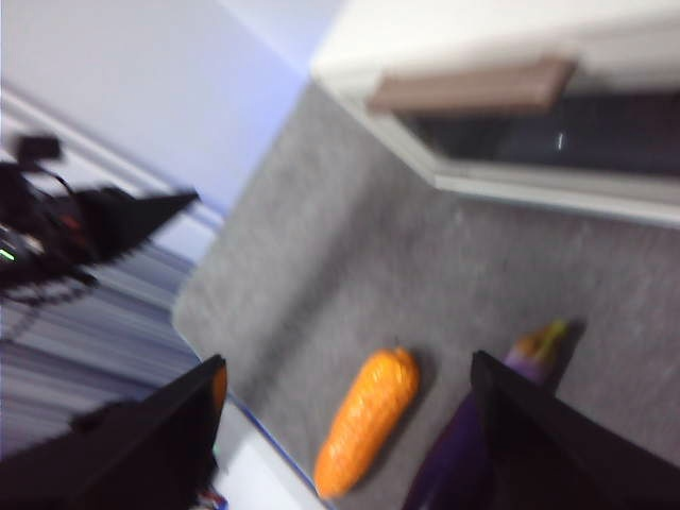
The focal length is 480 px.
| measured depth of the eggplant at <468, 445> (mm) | 327 |
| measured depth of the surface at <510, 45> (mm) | 225 |
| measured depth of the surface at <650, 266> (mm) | 328 |
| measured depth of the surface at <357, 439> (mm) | 387 |
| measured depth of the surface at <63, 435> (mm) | 84 |
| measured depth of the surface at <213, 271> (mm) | 778 |
